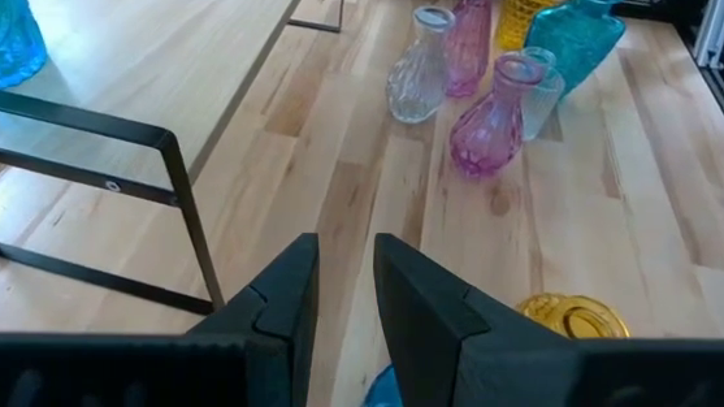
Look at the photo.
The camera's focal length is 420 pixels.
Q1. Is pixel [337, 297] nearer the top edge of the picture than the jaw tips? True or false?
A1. False

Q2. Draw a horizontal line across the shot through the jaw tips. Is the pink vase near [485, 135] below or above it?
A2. Above

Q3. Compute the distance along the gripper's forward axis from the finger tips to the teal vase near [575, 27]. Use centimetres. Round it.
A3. 34 centimetres

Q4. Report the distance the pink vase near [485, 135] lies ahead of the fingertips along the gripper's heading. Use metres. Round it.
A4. 0.26 metres

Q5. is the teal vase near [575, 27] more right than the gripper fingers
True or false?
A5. True

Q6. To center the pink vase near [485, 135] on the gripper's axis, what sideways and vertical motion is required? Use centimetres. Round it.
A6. Right by 14 centimetres / down by 3 centimetres

